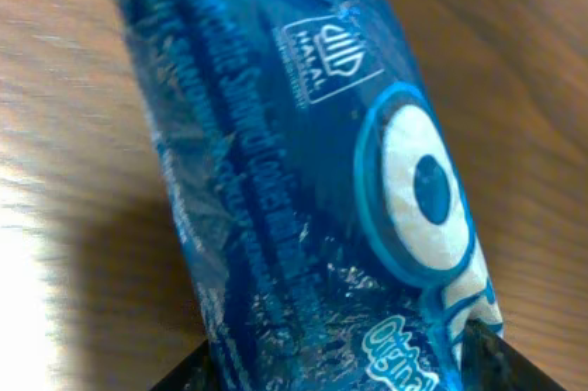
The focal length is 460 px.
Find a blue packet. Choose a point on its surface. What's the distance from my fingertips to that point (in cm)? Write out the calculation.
Where the fingertips would meet: pixel (332, 369), depth: about 9.5 cm
Blue packet: pixel (320, 210), depth: about 7.4 cm
Ahead = object depth - fingertip depth = 7.4 - 9.5 = -2.1 cm
Right of the fingertips: about -0.2 cm
Down from the fingertips: about -3.4 cm
Distance = sqrt(ahead^2 + right^2 + down^2) = sqrt((-2.1)^2 + (-0.2)^2 + (-3.4)^2) = 4.0 cm
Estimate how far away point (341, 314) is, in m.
0.08
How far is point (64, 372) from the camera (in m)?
0.09
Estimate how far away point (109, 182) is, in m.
0.08
